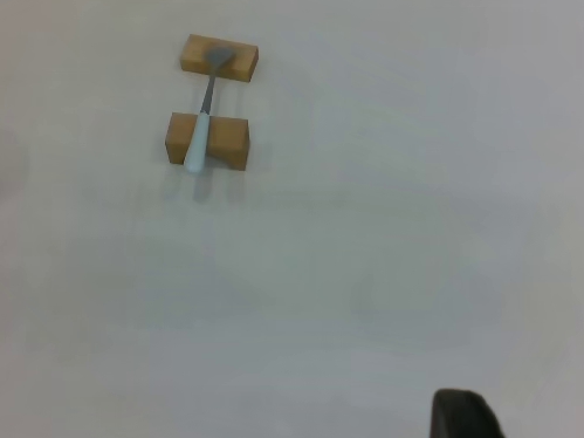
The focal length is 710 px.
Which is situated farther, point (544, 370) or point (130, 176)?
point (130, 176)

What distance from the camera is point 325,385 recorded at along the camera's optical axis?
441mm

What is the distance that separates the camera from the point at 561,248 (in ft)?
1.632

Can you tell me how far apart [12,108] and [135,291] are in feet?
0.613

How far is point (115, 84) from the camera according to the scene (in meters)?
0.560

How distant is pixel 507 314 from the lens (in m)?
0.470

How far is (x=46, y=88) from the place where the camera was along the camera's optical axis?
21.85 inches

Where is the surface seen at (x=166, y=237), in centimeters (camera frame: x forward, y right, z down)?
(49.2, -8.7, 1.3)

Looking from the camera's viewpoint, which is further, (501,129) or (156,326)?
(501,129)

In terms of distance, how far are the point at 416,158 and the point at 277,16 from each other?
176 millimetres

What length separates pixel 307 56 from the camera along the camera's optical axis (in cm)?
58.1

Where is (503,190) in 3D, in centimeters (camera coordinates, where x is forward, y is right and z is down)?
(52.1, 15.2, -2.0)

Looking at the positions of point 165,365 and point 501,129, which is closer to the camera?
point 165,365

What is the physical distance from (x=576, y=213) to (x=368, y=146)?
0.154 m

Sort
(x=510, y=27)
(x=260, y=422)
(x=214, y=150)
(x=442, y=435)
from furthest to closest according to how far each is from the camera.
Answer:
1. (x=510, y=27)
2. (x=214, y=150)
3. (x=260, y=422)
4. (x=442, y=435)

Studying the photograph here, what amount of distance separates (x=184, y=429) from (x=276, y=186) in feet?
0.604

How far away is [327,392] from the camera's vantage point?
43.9cm

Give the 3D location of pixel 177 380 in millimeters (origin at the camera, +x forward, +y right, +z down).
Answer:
(439, -71, 100)

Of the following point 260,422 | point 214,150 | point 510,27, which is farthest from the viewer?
point 510,27

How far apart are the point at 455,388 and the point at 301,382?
0.096 metres

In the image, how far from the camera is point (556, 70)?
0.580 meters

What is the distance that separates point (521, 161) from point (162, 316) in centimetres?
28.5

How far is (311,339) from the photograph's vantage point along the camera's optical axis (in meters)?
0.457
